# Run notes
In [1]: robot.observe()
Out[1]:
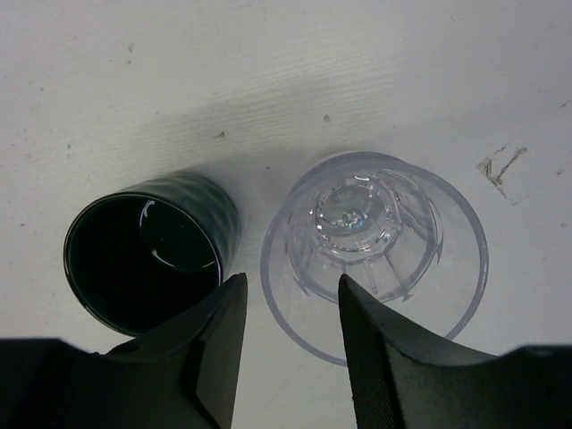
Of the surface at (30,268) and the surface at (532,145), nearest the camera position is the surface at (532,145).
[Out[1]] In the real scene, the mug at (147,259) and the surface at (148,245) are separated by 1.3 centimeters, point to point.
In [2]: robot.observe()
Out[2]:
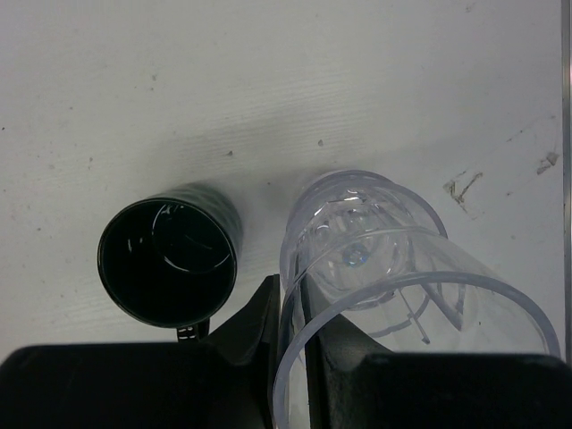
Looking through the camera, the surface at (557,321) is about 35.6 centimeters away.
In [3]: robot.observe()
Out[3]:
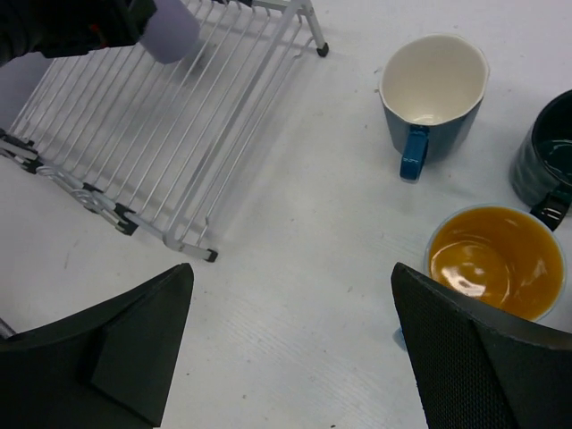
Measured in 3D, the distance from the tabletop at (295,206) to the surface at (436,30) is 26.4 centimeters.
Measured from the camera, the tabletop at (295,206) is 40.7 centimeters away.
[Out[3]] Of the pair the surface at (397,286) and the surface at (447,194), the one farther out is the surface at (447,194).
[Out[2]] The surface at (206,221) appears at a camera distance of 29.9 centimeters.
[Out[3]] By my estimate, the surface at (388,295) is 35.1 centimeters from the camera.
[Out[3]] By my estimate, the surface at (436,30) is 40.7 centimeters from the camera.
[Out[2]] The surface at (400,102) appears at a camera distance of 28.9 centimeters.
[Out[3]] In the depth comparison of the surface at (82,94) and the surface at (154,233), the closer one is the surface at (154,233).
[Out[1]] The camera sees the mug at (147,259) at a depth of 26.2 centimeters.
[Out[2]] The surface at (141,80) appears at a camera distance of 27.5 centimeters.
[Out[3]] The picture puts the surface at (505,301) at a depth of 30.0 centimeters.
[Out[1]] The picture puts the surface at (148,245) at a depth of 26.9 centimeters.
